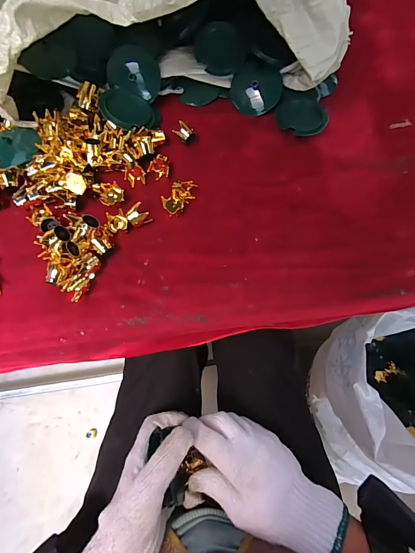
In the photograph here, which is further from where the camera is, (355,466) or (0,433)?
(0,433)

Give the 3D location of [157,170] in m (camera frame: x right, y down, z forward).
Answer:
(-0.069, -0.146, 0.422)

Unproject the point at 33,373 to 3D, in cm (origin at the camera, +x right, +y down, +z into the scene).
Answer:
(-57.3, 32.0, 100.9)

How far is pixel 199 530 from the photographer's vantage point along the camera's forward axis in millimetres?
327

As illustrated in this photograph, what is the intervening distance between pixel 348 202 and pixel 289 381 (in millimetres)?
259

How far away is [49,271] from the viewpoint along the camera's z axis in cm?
35.4

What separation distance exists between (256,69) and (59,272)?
15.63 inches

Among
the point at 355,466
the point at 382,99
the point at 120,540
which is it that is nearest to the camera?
the point at 120,540

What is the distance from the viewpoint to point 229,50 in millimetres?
462

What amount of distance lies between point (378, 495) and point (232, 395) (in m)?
0.190

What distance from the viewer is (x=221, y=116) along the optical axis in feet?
1.521

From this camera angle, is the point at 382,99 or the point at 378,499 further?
the point at 382,99

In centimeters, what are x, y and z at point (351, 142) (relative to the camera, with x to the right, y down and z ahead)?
(20.7, -19.2, 44.2)

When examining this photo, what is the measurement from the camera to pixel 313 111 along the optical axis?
438mm

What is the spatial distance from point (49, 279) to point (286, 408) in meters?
0.337

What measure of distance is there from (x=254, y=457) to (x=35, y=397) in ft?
3.079

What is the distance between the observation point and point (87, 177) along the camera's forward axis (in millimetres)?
405

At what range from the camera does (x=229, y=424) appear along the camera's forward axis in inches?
13.83

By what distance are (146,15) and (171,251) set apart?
265 mm

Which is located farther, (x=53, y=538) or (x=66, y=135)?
(x=66, y=135)

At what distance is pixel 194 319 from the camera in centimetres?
35.0

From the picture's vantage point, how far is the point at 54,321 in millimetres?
350

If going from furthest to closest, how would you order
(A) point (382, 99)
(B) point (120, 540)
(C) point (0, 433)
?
(C) point (0, 433) > (A) point (382, 99) > (B) point (120, 540)
